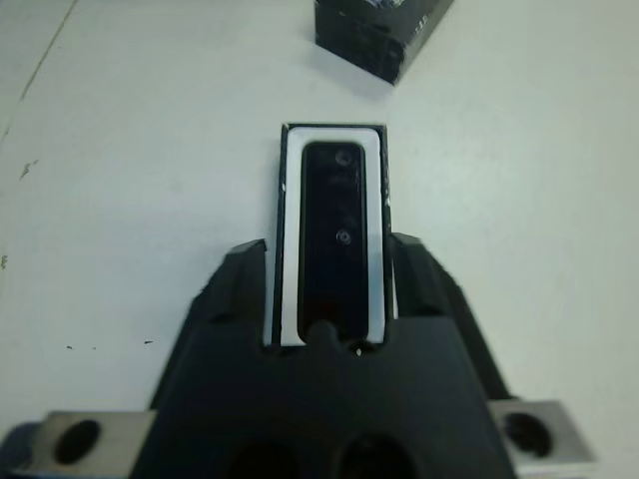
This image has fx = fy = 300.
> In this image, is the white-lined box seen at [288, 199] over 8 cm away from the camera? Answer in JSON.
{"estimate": true}
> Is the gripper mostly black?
Yes, the gripper is mostly black.
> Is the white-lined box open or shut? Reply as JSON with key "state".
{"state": "open"}
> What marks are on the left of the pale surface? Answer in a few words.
small dark scuffs and a thin line
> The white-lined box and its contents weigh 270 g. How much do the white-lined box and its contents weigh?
The white-lined box and its contents weigh 270 g.
